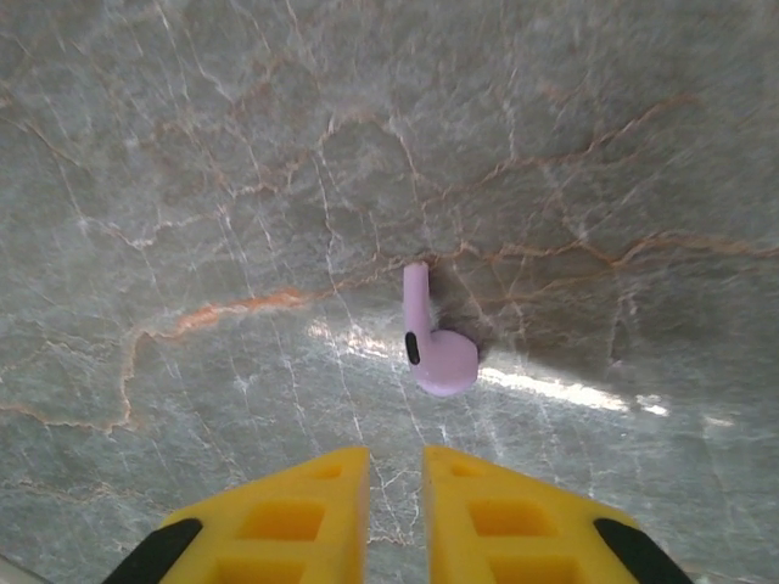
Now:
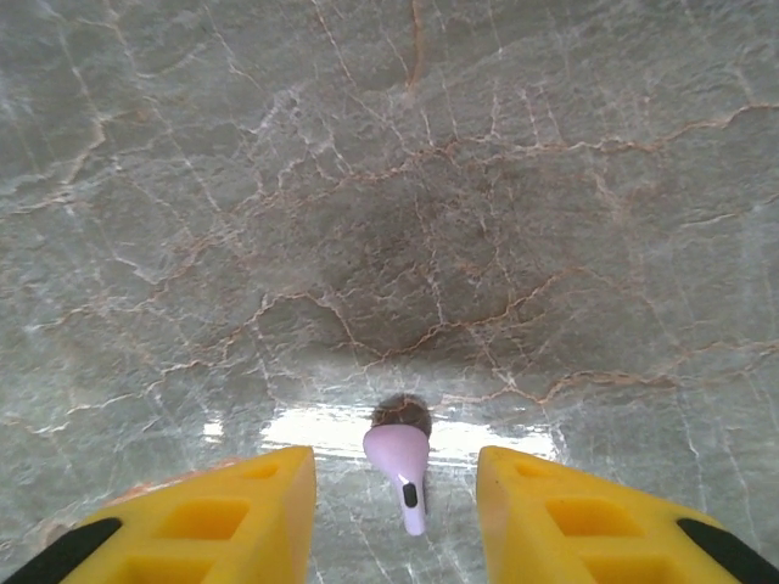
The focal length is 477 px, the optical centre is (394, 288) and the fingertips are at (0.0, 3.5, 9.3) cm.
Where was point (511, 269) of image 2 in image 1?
[604, 95]
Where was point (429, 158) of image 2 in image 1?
out of view
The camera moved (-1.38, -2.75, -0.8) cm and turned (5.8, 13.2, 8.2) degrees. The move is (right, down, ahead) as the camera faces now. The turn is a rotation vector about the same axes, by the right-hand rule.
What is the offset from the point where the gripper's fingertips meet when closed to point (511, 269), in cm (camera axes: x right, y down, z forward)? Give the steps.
Same point in image 1: (604, 95)
Lens distortion: small
With the camera's turn undone = (604, 95) rotated by (-5.8, -13.2, -8.2) degrees = (455, 142)
Disparity in y = 142 - 269 = -127 px
Pixels from centre = 142 - 288 = -146 px
Depth = (focal length * move down - pixels from centre * move ahead) / disparity = (477 * (-2.75) - (-146) * (-0.8)) / (-127) = (-1311.75 - 116.8) / (-127) = -1428.55 / (-127) = 11.2 cm
Right of the camera = (x - centre x) * depth / focal length = (511 - 394) * 11.2 / 477 = 2.7 cm
Down from the camera = (y - centre y) * depth / focal length = (269 - 288) * 11.2 / 477 = -0.4 cm
Offset = (right, down, depth) - fingertips = (2.7, -0.4, 11.2) - (0.0, 3.5, 9.3) = (2.7, -3.9, 1.9) cm
Between the fingers? no
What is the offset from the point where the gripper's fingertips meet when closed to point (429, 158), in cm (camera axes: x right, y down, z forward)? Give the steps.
Same point in image 1: out of view, so can't triangulate
Depth by eye ~ 10.8 cm
Right of the camera = (x - centre x) * depth / focal length = (429 - 394) * 10.8 / 477 = 0.8 cm
Down from the camera = (y - centre y) * depth / focal length = (158 - 288) * 10.8 / 477 = -2.9 cm
Offset = (right, down, depth) - fingertips = (0.8, -2.9, 10.8) - (0.0, 3.5, 9.3) = (0.8, -6.4, 1.5) cm
Between the fingers? no
